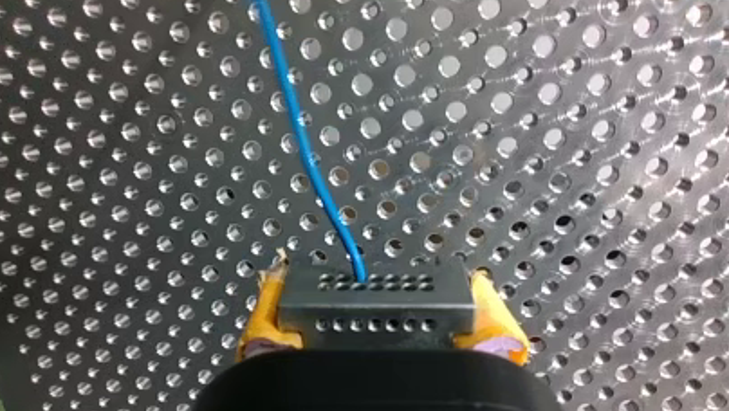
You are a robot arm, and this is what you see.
As far as I can tell, the surface at (x=215, y=105) is 264 mm from the camera.
From the viewpoint of this photo, the surface at (x=450, y=170) is 253 mm away.
Comparing the surface at (x=341, y=127) and the surface at (x=233, y=328), the more distant object is the surface at (x=233, y=328).
The range from the camera to the surface at (x=628, y=100) is 235 mm.
